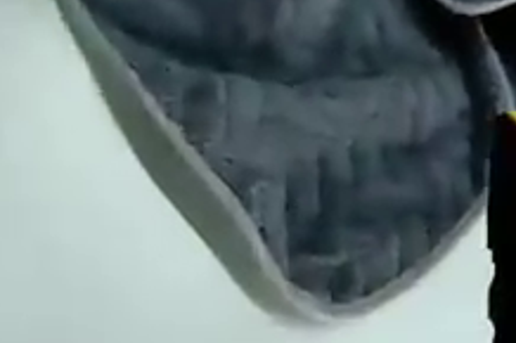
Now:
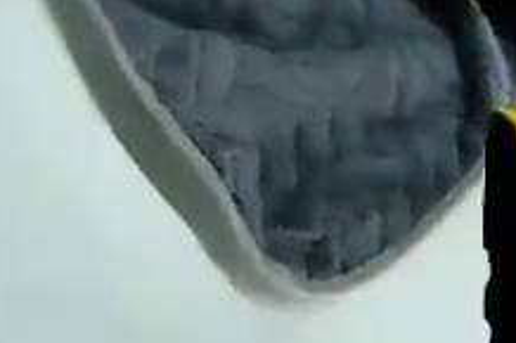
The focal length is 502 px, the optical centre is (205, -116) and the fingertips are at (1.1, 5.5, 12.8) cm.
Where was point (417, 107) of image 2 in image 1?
[432, 134]
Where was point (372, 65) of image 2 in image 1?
[389, 93]
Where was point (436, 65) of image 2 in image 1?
[448, 92]
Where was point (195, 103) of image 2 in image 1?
[223, 141]
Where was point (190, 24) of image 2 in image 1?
[216, 66]
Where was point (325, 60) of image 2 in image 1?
[344, 89]
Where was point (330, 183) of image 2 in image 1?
[351, 209]
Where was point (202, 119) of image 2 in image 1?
[230, 156]
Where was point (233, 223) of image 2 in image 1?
[257, 251]
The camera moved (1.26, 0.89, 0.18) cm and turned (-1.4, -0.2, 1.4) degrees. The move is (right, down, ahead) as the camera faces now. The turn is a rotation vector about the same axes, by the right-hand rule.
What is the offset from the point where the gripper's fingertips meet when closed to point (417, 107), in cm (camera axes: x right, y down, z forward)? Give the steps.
Match in image 1: (432, 134)
Lens distortion: too large to triangulate
Depth ≈ 18.7 cm
Right of the camera ≈ 9.2 cm
Down from the camera ≈ 9.6 cm
Offset = (right, down, depth) − fingertips = (9.2, 9.6, 18.7) − (1.1, 5.5, 12.8) = (8.1, 4.1, 5.9) cm
Between the fingers? no
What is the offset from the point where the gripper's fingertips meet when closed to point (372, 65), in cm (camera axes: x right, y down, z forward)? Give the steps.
Match in image 1: (389, 93)
Lens distortion: too large to triangulate
Depth ≈ 20.4 cm
Right of the camera ≈ 7.4 cm
Down from the camera ≈ 8.0 cm
Offset = (right, down, depth) − fingertips = (7.4, 8.0, 20.4) − (1.1, 5.5, 12.8) = (6.3, 2.5, 7.6) cm
Between the fingers? no
